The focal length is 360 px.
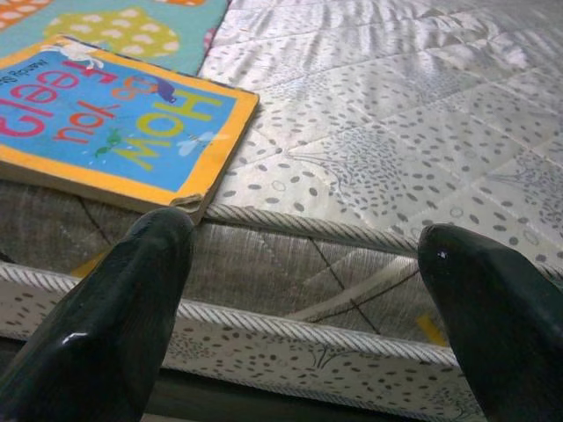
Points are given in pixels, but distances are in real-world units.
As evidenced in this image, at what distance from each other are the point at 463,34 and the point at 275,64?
34.1 centimetres

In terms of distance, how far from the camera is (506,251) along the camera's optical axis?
0.242 feet

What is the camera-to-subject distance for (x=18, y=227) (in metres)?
0.228

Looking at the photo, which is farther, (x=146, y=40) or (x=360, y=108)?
(x=146, y=40)

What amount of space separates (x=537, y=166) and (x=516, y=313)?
12.03 inches

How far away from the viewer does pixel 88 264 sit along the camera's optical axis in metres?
0.235

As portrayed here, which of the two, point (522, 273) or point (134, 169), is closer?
point (522, 273)

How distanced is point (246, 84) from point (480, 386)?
32.5 cm

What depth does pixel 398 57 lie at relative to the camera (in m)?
0.440

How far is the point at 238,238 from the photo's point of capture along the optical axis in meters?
0.224

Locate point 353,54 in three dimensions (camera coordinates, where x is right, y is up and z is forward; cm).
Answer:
(8.4, 18.6, 42.6)

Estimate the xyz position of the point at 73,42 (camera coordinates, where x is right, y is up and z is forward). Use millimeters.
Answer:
(-188, 150, 319)

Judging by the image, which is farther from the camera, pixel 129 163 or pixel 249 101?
pixel 249 101

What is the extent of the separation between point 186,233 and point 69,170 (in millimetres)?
154

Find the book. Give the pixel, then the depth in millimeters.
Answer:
[110, 127], 244 millimeters

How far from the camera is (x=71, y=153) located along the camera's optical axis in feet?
0.713

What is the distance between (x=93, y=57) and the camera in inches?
12.17

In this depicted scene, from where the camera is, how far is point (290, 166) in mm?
264
